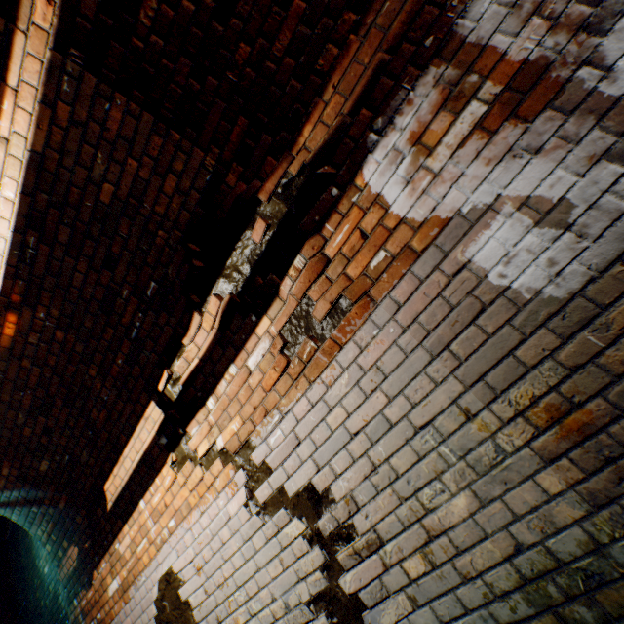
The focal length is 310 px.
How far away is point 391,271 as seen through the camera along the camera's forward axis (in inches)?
61.2

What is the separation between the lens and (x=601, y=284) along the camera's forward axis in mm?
1110

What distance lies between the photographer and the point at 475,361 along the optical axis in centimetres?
134

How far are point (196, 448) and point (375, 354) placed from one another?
5.57 ft

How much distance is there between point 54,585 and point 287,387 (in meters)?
5.66

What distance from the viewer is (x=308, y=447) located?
1.85m

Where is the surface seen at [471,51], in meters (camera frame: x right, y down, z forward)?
(0.68, -1.12, 1.34)

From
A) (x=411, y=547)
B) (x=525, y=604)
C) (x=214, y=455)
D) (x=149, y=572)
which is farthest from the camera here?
(x=149, y=572)

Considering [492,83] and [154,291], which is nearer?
[492,83]

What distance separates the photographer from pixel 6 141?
2.01m

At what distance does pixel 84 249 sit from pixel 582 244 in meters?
3.00

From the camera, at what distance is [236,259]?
208 cm

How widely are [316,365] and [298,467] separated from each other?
25.7 inches

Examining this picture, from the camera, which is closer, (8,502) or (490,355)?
(490,355)

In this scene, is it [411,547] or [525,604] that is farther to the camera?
[411,547]

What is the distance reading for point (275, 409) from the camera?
2.00 meters

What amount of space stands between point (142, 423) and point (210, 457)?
0.88 meters

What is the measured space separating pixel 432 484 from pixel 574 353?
2.68ft

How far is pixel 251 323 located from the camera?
2086 mm

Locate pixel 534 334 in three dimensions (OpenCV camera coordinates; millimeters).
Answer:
(872, 90, 1221)

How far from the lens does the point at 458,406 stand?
4.52 ft

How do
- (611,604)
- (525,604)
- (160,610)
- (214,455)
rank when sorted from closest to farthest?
(611,604) → (525,604) → (214,455) → (160,610)

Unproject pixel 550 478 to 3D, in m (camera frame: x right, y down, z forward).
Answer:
(0.91, 0.63, 1.19)
